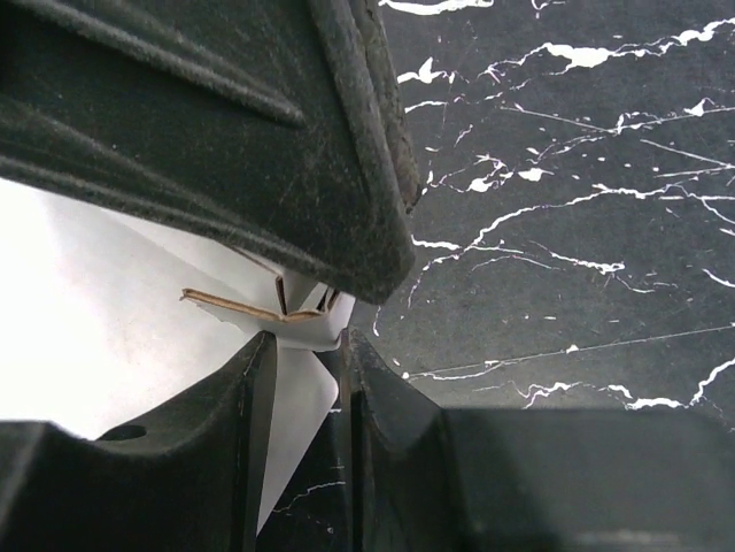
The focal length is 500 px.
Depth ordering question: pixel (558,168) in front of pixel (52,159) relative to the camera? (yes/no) no
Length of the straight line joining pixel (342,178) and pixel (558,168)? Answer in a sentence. From pixel (342,178) to pixel (558,168) it is 5.9 inches.
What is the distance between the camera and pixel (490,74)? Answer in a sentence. The camera is separated from pixel (490,74) by 8.5 inches.
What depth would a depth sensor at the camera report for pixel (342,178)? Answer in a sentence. The distance between the lens and pixel (342,178) is 3.0 inches.
